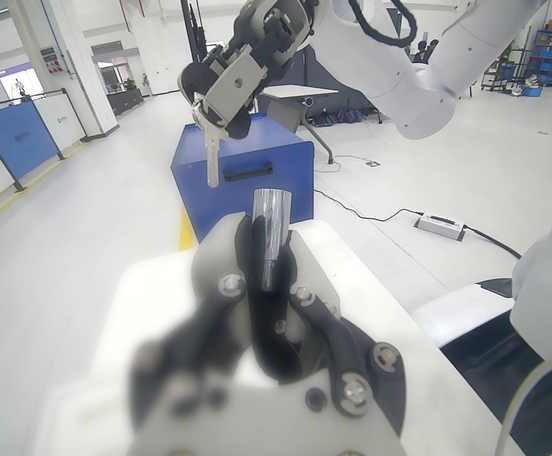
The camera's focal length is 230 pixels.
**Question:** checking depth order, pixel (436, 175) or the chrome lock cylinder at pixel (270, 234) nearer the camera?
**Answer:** chrome lock cylinder at pixel (270, 234)

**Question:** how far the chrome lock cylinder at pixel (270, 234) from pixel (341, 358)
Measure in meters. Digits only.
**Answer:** 0.06

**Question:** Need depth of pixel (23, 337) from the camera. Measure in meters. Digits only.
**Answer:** 1.11

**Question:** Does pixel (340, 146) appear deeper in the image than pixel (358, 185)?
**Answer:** Yes.

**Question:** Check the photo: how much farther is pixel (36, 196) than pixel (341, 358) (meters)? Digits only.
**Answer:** 2.70

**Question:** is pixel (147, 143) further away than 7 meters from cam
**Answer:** No.

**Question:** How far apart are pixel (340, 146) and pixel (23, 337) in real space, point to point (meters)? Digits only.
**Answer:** 3.45

